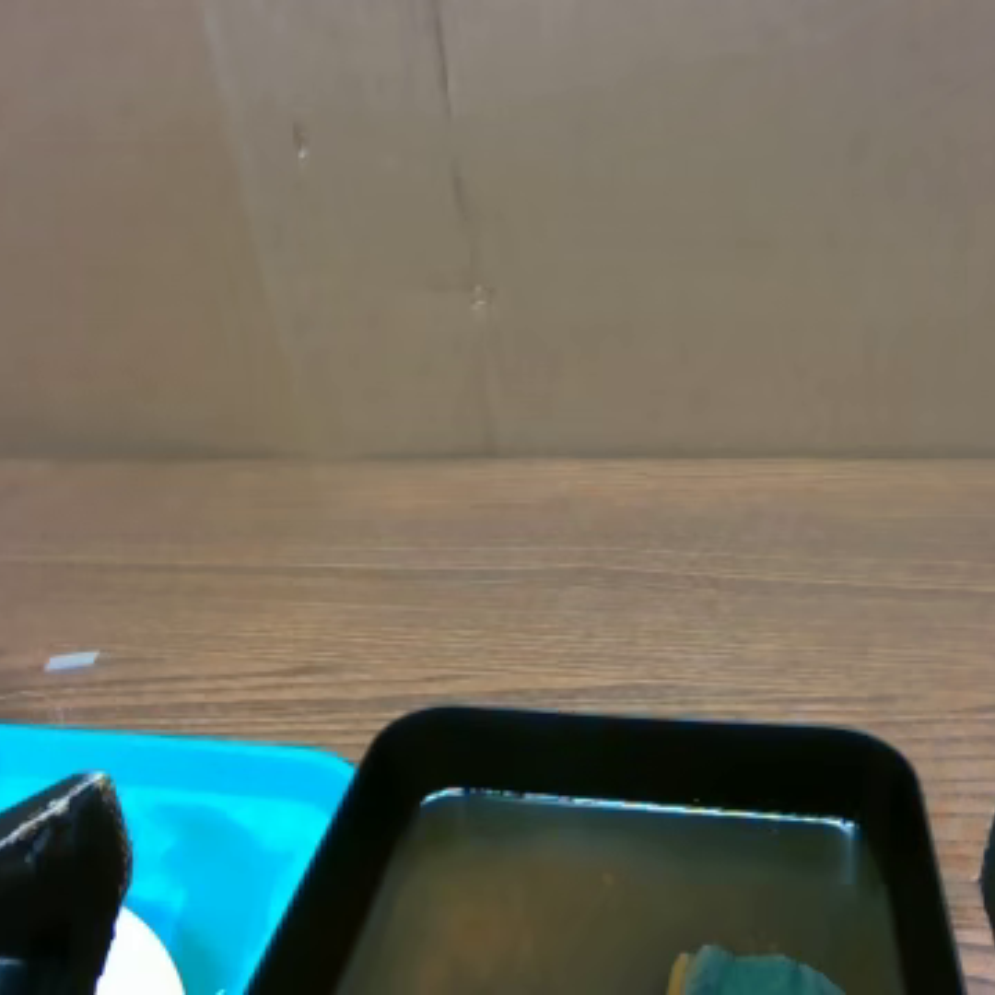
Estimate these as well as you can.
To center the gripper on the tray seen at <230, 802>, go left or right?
For the tray seen at <230, 802>, it's left.
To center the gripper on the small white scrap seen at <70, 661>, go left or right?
For the small white scrap seen at <70, 661>, it's left.
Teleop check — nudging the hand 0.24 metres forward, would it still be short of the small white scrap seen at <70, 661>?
Yes.
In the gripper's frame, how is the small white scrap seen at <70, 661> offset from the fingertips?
In the end effector's own frame, reaching the small white scrap seen at <70, 661> takes a move of 0.251 metres to the left, 0.200 metres down and 0.310 metres forward.
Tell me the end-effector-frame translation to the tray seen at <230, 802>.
In the gripper frame, the offset from the fingertips to the tray seen at <230, 802> is 0.129 metres to the left, 0.189 metres down and 0.200 metres forward.
